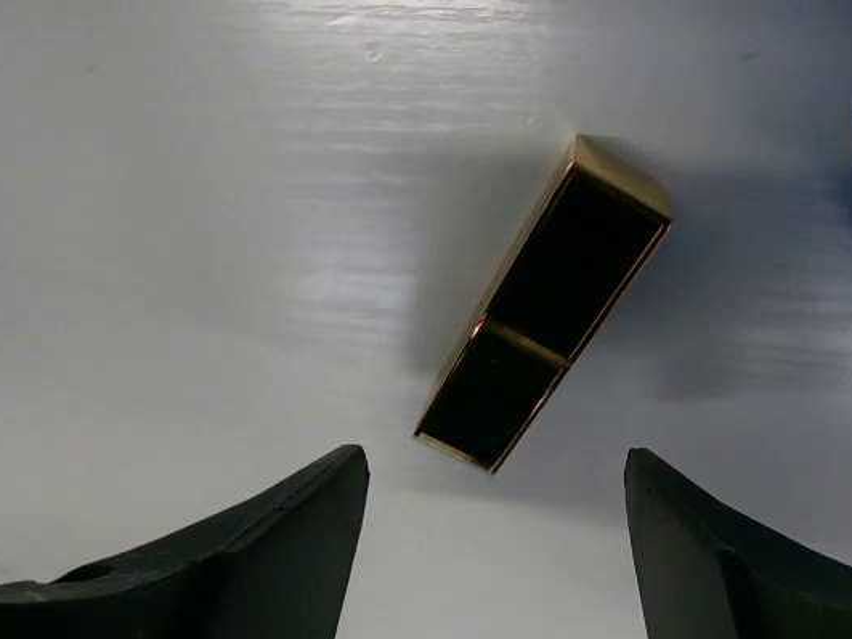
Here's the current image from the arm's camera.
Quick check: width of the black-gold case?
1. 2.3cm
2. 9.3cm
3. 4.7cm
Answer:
1. 2.3cm
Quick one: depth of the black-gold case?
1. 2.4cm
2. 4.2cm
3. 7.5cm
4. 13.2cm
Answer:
4. 13.2cm
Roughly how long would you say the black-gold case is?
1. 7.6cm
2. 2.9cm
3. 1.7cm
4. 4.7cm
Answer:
1. 7.6cm
